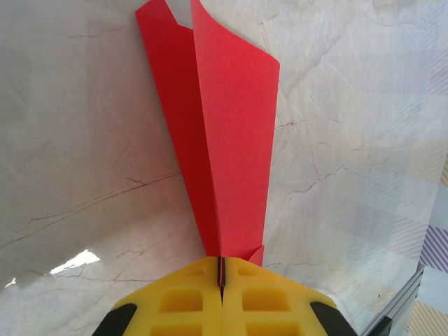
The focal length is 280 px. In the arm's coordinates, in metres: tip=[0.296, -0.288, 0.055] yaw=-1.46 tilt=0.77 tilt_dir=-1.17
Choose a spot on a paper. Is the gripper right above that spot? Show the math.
Paper: at (234, 140)
Spot straight below the gripper: (164, 234)
Offset right in the picture ≈ 0.038 m
Offset up in the picture ≈ 0.037 m
Picture right, in the arm's axes = (cos(yaw), sin(yaw)) = (cos(-1.46), sin(-1.46)) = (0.111, -0.994)
Picture up, in the arm's axes = (-sin(yaw), cos(yaw)) = (0.994, 0.111)
Move = offset right × picture right + offset up × picture up = 0.038 × (0.111, -0.994) + 0.037 × (0.994, 0.111) = (0.041, -0.034) m
Target = tip + move = (0.296, -0.288) + (0.041, -0.034) = (0.337, -0.322) m
Distance to move = √(0.041² + (-0.034)²) = 0.053 m
Lined up (within 0.02 m)? 0.053 ≥ 0.02, so no
